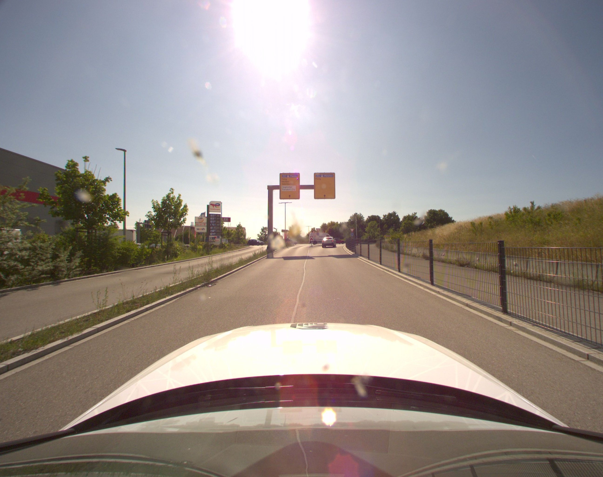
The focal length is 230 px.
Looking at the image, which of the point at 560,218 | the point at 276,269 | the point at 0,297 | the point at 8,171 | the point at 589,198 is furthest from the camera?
the point at 8,171

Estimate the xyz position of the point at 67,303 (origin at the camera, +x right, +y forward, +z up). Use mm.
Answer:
(-5948, 5633, -1632)

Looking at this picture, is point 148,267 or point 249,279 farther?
point 148,267

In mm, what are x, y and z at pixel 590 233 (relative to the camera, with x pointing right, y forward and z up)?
(14259, 11293, 195)

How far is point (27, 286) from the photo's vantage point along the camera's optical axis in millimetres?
6971

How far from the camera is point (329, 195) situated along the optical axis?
83.8ft

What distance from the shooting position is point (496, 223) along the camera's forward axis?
1913cm

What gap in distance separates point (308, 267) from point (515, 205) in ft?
64.0

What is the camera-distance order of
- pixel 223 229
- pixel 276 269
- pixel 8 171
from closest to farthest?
pixel 276 269
pixel 8 171
pixel 223 229

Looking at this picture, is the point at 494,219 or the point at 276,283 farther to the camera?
the point at 494,219

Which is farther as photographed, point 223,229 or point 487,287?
point 223,229

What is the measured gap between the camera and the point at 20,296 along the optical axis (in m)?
6.15

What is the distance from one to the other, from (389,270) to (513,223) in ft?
47.4

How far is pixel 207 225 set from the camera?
1081 inches

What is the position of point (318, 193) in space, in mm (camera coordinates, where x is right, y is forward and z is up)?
(1461, 25544, 4894)

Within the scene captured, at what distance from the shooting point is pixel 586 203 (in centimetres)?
1426

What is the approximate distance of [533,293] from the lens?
6.08 m

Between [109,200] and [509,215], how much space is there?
27.5 metres

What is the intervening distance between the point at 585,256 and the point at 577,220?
4521mm

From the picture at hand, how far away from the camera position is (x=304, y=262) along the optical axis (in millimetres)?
14126

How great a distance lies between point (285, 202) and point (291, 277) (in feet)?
113

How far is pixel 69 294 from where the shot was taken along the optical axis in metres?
6.55

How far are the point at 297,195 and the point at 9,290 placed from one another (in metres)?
21.5
